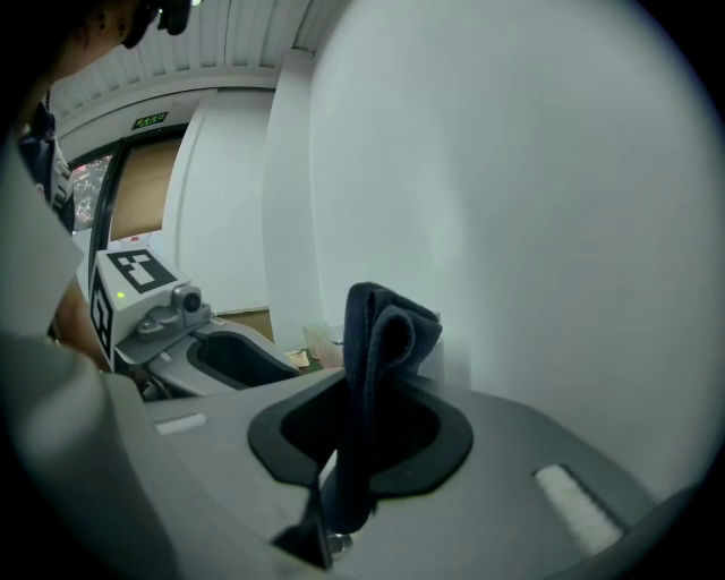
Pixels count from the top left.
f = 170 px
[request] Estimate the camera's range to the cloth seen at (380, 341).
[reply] roughly 3.3 inches
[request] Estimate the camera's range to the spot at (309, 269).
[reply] roughly 24.3 inches
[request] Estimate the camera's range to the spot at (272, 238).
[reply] roughly 22.2 inches
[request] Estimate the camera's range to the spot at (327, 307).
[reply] roughly 22.7 inches
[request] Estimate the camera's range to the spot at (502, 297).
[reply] roughly 5.2 inches
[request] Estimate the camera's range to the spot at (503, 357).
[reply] roughly 5.2 inches
